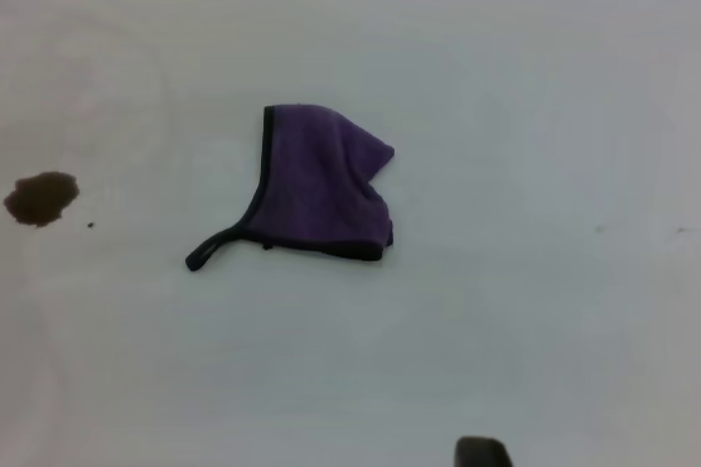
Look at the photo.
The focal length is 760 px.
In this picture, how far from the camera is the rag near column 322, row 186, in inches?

approx. 22.9 in

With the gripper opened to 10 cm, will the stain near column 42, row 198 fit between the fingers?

yes

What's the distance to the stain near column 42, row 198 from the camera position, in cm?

approx. 58.3 cm

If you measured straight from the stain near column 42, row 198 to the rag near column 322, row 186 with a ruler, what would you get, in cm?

approx. 21.1 cm

